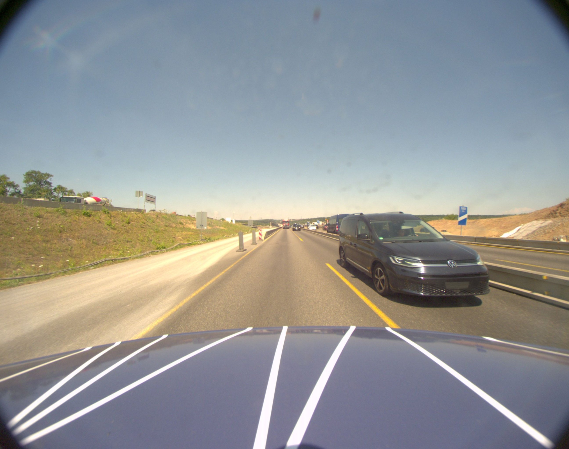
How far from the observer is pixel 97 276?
7.52 m

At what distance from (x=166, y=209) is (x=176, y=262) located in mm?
28291

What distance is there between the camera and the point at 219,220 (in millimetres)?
52533

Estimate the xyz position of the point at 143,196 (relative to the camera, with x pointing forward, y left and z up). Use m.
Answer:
(24.40, 17.42, 3.70)

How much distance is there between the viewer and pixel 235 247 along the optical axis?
52.5 feet

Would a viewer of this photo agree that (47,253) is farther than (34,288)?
Yes

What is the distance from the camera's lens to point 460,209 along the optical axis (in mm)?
15376

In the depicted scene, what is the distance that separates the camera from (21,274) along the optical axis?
26.7 ft

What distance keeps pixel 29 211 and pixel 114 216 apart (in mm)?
5951

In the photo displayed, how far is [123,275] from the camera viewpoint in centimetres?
746

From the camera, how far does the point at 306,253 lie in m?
11.5

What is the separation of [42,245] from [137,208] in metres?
14.6

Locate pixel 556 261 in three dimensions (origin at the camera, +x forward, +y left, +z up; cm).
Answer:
(753, -1020, -132)

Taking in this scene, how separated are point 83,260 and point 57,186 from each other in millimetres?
90745

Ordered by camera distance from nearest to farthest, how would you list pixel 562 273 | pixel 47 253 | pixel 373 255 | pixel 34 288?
pixel 373 255 < pixel 562 273 < pixel 34 288 < pixel 47 253

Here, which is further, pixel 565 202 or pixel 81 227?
pixel 565 202

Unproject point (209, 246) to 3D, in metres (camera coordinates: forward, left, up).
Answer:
(17.09, 6.48, -1.71)

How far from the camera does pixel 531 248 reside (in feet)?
31.2

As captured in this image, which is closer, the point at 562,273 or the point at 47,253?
the point at 562,273

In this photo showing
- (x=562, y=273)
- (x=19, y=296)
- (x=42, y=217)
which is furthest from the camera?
(x=42, y=217)

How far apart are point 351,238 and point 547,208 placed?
2366 inches

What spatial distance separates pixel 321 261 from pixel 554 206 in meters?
58.2

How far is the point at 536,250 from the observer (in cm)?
927
